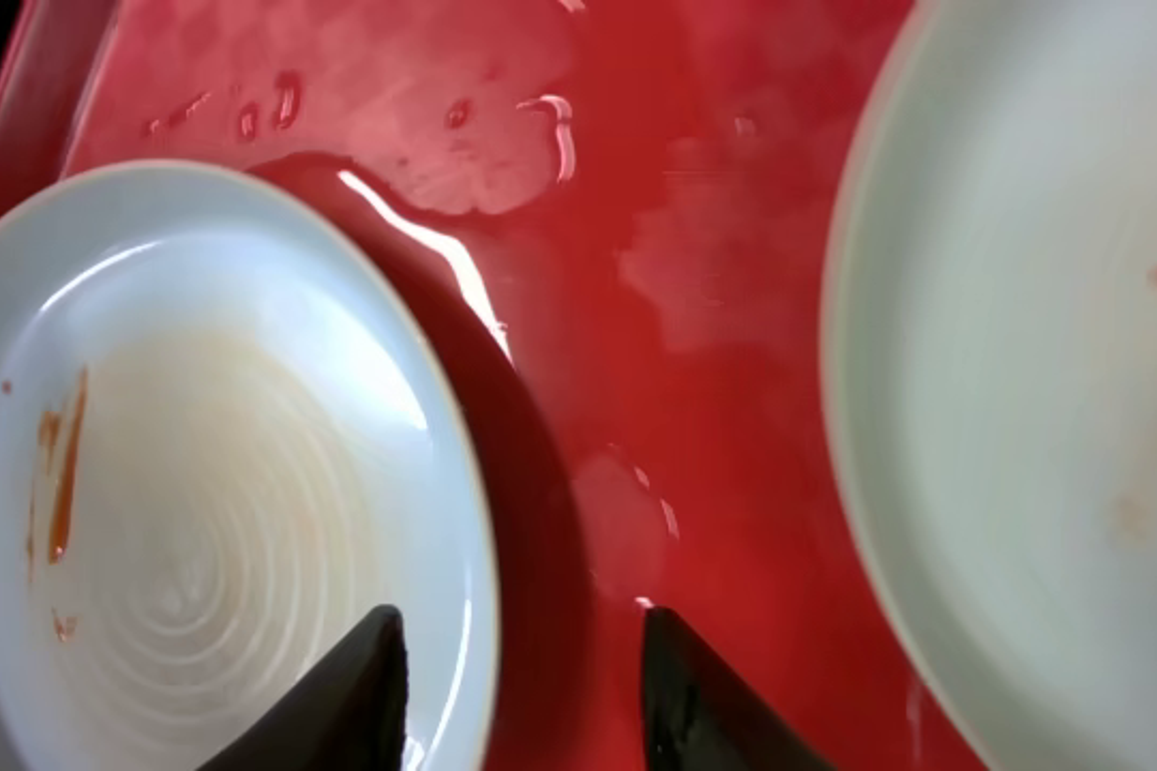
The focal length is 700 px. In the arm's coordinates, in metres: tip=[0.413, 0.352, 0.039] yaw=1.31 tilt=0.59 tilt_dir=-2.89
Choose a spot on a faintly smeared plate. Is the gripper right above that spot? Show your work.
Faintly smeared plate: pixel (1065, 365)
Where the gripper would land: (593, 577)
Gap right in the picture ≈ 0.079 m
Gap up in the picture ≈ 0.041 m
Picture right, in the arm's axes = (cos(yaw), sin(yaw)) = (cos(1.31), sin(1.31)) = (0.258, 0.966)
Picture up, in the arm's axes = (-sin(yaw), cos(yaw)) = (-0.966, 0.258)
Move = gap right · picture right + gap up · picture up = 0.079 · (0.258, 0.966) + 0.041 · (-0.966, 0.258) = (-0.019, 0.087) m
Target = tip + move = (0.413, 0.352) + (-0.019, 0.087) = (0.394, 0.439) m
Length of the move = √((-0.019)² + 0.087²) = 0.089 m
Lined up (within 0.02 m)? 0.089 ≥ 0.02, so no
